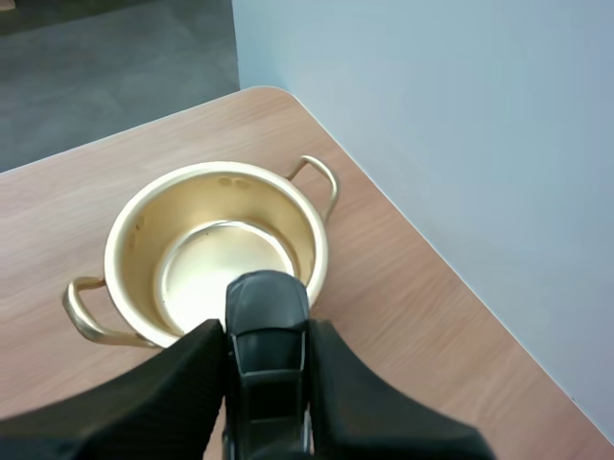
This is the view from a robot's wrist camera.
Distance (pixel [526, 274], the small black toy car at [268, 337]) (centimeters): 27.0
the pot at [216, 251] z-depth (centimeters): 35.5
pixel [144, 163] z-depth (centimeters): 40.4
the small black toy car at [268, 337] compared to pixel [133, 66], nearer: small black toy car at [268, 337]
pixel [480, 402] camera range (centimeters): 31.1
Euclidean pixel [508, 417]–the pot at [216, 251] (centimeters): 29.3
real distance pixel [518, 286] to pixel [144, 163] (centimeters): 38.8
